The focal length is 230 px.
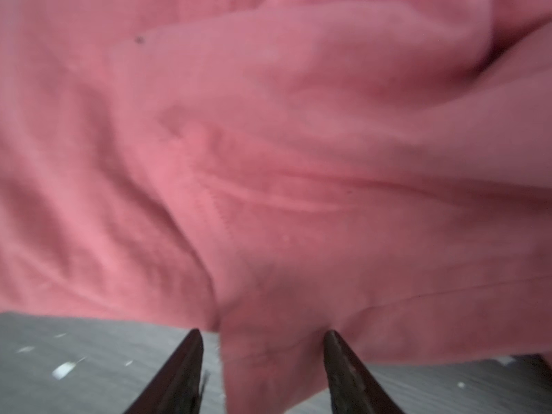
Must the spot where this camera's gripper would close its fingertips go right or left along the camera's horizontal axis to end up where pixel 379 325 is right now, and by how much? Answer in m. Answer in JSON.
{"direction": "right", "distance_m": 0.051}

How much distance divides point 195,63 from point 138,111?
0.096ft

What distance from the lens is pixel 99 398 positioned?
0.120 m

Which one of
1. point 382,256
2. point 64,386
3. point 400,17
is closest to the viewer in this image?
point 400,17

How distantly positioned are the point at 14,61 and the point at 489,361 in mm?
241

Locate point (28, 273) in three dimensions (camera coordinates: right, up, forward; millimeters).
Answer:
(-109, -27, 96)

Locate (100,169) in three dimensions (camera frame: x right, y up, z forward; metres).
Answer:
(-0.072, 0.014, 0.092)

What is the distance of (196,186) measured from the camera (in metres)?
0.092

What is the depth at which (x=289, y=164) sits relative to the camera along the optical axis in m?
0.091

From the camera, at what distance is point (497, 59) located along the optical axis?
3.38 inches

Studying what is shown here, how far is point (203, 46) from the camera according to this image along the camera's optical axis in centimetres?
8.2

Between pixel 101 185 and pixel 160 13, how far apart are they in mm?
66

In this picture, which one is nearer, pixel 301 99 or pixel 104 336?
pixel 301 99

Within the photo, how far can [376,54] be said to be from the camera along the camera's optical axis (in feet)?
0.266

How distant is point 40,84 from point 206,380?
0.469ft

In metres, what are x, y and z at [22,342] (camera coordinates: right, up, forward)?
(-0.142, -0.071, 0.121)

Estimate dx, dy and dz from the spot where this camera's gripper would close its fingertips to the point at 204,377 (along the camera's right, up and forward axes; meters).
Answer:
(-0.031, -0.029, 0.020)

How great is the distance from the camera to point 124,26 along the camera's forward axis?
0.087 metres

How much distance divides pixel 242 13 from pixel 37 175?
0.102 m

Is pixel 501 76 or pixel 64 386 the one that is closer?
pixel 501 76

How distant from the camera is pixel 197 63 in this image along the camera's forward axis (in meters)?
0.083

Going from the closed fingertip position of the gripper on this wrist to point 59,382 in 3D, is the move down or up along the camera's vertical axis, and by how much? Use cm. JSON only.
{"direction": "down", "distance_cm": 4.0}

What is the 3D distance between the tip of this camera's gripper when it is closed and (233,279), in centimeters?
2.6

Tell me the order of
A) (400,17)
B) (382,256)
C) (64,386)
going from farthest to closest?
(64,386) → (382,256) → (400,17)

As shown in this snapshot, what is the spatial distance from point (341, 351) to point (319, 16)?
0.105 meters

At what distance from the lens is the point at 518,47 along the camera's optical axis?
0.267 feet
